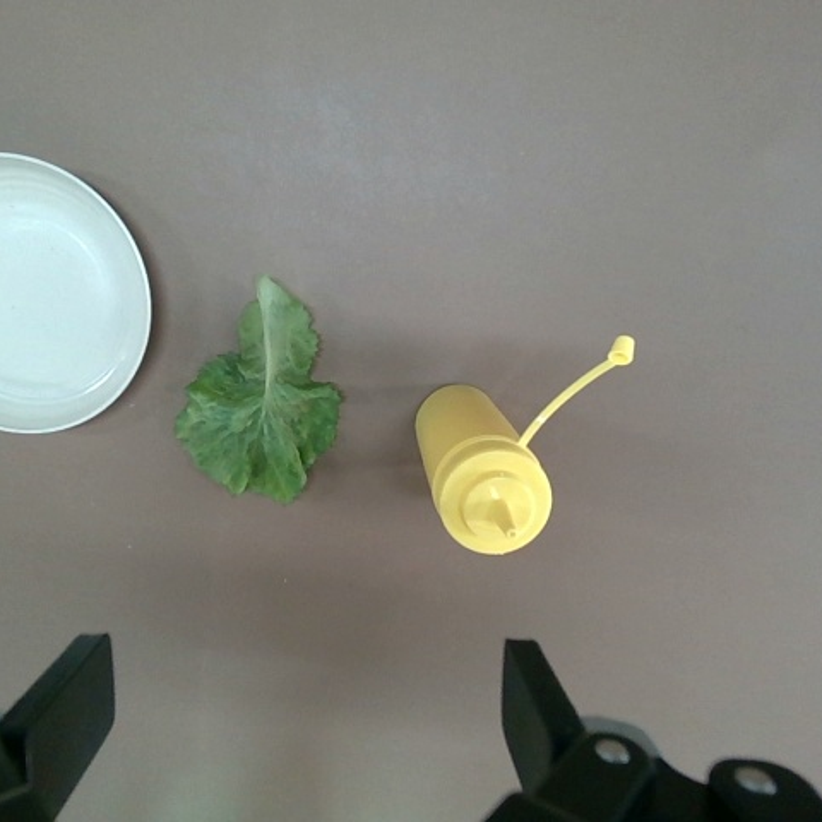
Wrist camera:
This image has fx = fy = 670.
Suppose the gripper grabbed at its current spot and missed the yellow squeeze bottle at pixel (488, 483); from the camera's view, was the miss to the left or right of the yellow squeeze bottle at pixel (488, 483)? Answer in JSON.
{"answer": "left"}

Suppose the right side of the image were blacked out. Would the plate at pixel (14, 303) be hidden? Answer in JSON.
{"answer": "no"}

